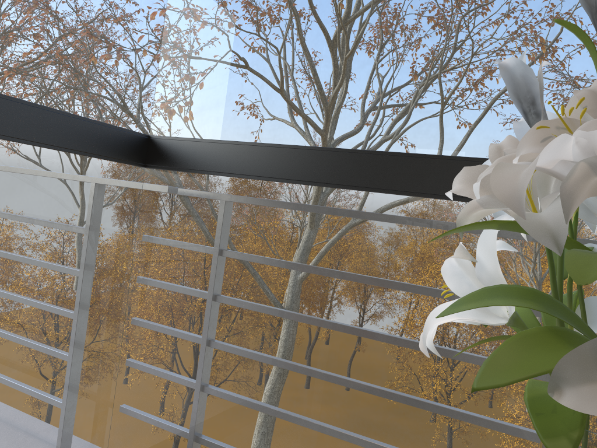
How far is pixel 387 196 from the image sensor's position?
3.31 m

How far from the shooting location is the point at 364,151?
1.18m

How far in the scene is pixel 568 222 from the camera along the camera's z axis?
43 centimetres

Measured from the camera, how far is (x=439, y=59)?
14081mm

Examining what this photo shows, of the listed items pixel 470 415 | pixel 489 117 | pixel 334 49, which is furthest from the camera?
pixel 334 49

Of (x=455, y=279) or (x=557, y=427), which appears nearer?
(x=557, y=427)

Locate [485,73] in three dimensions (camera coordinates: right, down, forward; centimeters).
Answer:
(468, -362, 1291)

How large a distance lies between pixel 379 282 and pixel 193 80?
21.9ft

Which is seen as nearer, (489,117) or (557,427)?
(557,427)

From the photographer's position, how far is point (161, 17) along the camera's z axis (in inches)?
158

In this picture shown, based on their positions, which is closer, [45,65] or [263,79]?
[263,79]

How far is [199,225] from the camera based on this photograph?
13.6 metres

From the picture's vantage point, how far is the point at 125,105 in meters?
12.4

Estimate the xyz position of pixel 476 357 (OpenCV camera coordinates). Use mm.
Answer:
(1568, 1222, 4566)

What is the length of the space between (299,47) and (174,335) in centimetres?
379

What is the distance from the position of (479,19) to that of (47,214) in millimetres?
3091

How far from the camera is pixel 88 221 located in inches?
234

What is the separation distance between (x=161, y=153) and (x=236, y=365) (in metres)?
37.1

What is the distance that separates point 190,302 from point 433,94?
117 ft

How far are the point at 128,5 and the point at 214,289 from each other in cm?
330

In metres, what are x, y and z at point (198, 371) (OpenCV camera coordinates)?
(-1.13, 1.73, 5.84)

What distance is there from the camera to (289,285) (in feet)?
46.3

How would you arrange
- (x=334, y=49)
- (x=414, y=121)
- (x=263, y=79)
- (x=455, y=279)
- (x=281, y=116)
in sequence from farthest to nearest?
(x=334, y=49) → (x=263, y=79) → (x=281, y=116) → (x=414, y=121) → (x=455, y=279)
